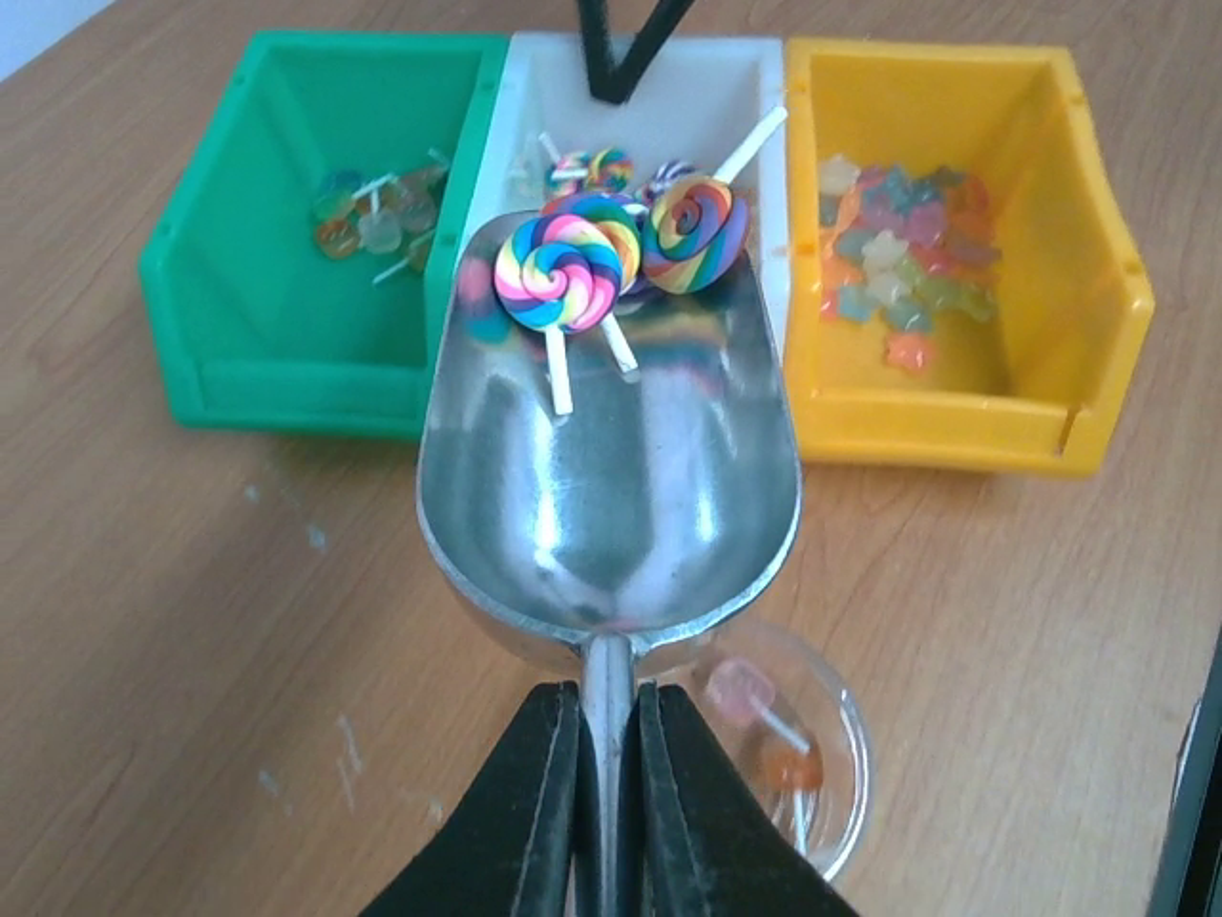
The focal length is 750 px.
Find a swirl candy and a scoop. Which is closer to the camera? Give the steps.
Swirl candy: at (697, 224), depth ≈ 14.4 cm
Scoop: at (600, 533), depth ≈ 11.9 cm
Comparison: 11.9 < 14.4
Closer to the camera: scoop
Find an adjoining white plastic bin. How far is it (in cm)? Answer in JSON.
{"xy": [707, 90], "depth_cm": 33.2}
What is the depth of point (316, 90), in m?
0.358
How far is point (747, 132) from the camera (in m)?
0.338
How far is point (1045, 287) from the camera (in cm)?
30.3
